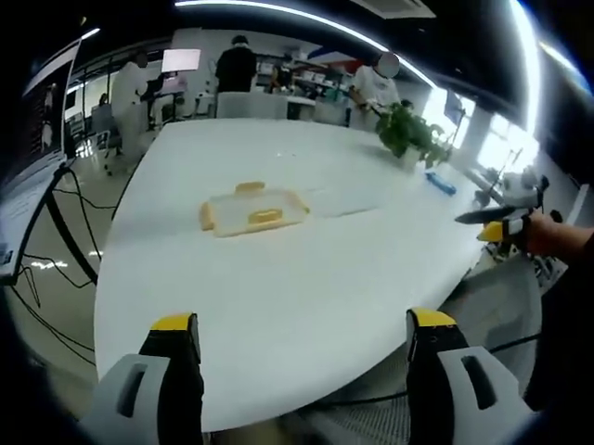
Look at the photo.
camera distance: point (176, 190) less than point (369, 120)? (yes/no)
yes
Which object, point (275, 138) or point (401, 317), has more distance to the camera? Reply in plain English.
My answer is point (275, 138).
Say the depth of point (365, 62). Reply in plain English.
That's 406.4 cm.
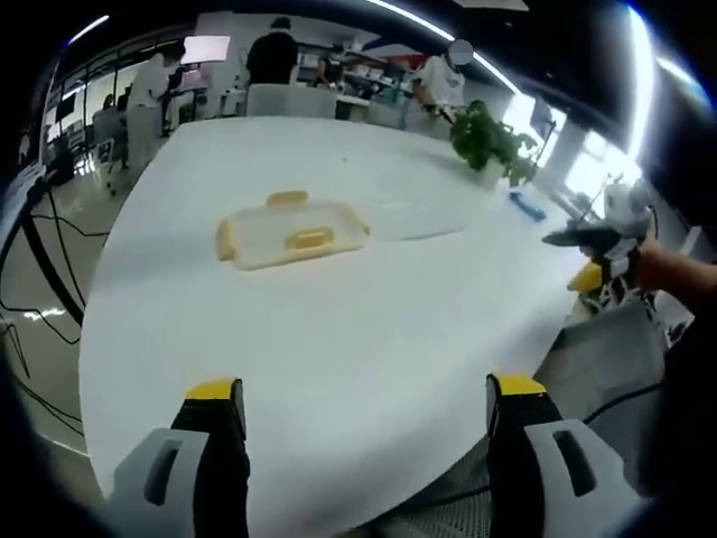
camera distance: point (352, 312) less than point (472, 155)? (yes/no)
yes
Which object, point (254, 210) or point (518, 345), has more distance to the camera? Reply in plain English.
My answer is point (254, 210).
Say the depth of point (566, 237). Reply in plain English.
That's 27.4 cm.
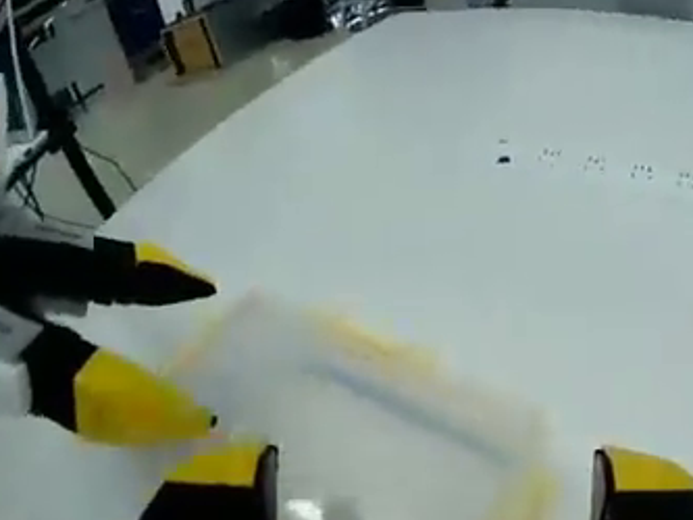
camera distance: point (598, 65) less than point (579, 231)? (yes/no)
no
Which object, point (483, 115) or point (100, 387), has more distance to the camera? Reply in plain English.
My answer is point (483, 115).
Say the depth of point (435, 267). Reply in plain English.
That's 30.6 cm.
